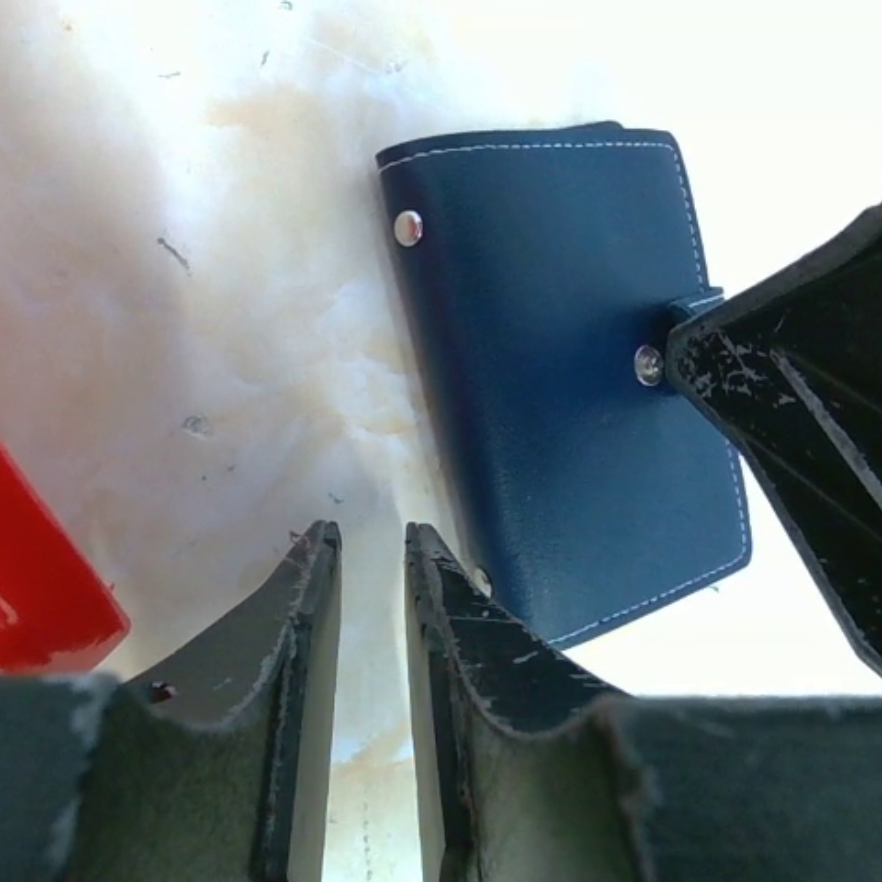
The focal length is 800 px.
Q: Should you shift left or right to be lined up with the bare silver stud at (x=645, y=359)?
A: right
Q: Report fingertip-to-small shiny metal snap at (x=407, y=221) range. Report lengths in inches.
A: 2.5in
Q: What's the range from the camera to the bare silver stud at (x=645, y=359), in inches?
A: 6.8in
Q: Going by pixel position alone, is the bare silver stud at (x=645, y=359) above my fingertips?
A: yes
